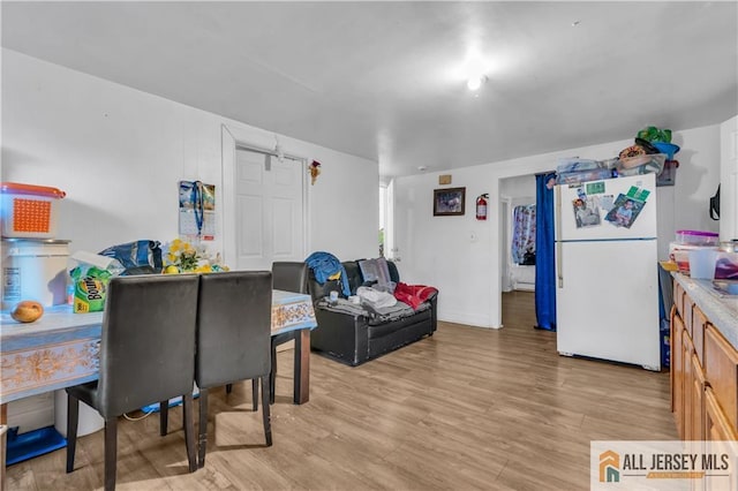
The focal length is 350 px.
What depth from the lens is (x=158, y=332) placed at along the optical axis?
1552 mm

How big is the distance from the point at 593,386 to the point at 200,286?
2.94 meters

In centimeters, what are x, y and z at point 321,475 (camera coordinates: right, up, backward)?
(-23, -112, -168)

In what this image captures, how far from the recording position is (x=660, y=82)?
2.44 meters

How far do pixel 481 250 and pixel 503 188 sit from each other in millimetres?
3013

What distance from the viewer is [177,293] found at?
159cm

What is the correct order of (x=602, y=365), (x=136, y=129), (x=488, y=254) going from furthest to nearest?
1. (x=488, y=254)
2. (x=602, y=365)
3. (x=136, y=129)

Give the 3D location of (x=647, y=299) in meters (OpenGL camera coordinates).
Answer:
(2.45, -0.47, -3.04)

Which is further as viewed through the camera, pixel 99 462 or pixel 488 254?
pixel 488 254

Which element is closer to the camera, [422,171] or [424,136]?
[424,136]

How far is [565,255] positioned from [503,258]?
4610mm

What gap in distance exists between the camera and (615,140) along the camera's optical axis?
12.3 ft

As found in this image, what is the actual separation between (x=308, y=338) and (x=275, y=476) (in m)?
0.91

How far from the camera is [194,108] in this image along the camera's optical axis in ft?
9.55

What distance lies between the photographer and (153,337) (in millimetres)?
1541

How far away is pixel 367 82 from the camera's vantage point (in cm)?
243

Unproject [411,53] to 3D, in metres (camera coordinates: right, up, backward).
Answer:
(0.25, 1.14, -2.05)

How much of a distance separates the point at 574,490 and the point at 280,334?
6.17ft

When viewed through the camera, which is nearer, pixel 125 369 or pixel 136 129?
pixel 125 369

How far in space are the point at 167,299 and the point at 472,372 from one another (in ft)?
8.14

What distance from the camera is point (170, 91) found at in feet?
8.52

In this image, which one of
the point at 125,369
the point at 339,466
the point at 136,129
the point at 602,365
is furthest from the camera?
the point at 602,365

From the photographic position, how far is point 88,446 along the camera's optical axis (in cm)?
194
